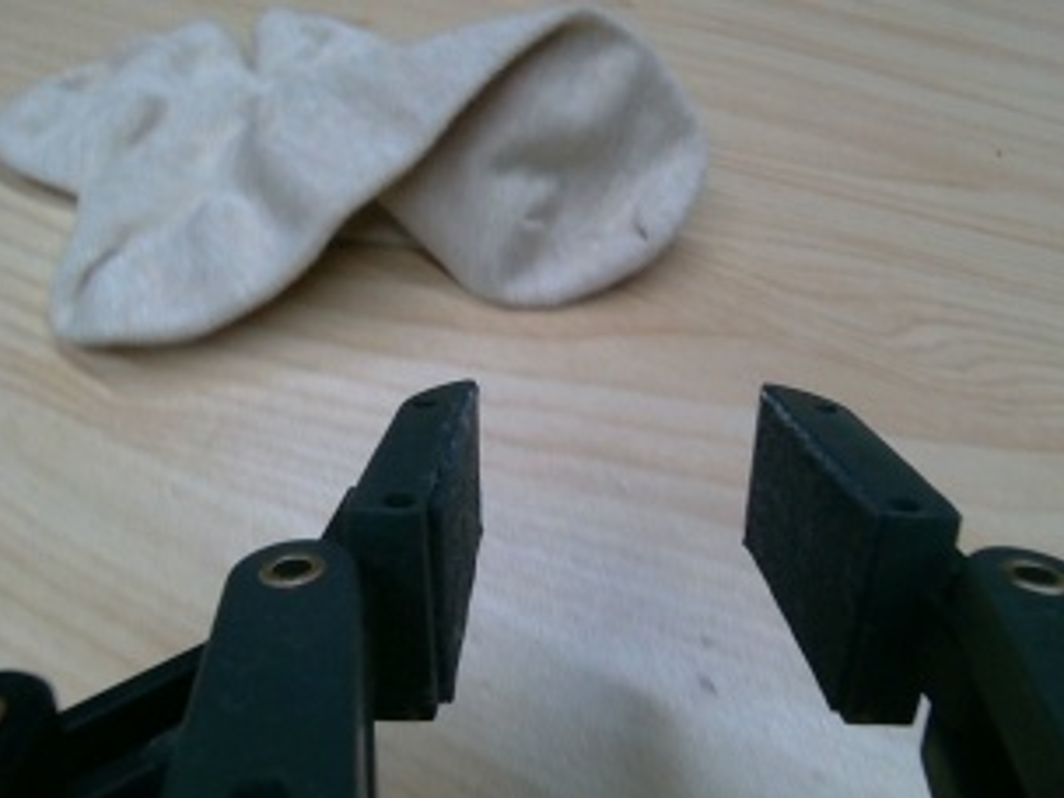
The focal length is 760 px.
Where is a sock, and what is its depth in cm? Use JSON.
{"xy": [341, 166], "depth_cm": 16.0}
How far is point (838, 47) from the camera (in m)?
0.285
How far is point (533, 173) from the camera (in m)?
0.179
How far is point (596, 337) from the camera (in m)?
0.181
